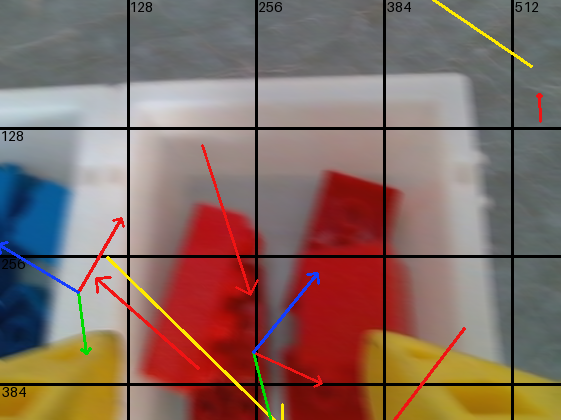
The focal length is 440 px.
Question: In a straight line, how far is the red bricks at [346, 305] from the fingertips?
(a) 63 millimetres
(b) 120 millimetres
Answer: a

